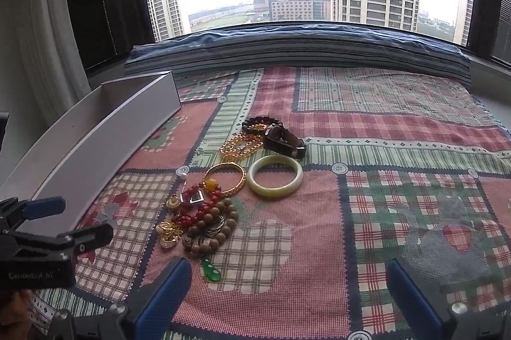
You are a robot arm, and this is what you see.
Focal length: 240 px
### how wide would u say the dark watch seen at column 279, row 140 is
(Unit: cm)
Something like 6.6 centimeters.

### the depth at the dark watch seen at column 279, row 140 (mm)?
Roughly 376 millimeters.

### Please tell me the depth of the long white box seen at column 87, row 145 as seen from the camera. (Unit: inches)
Depth: 11.1 inches.

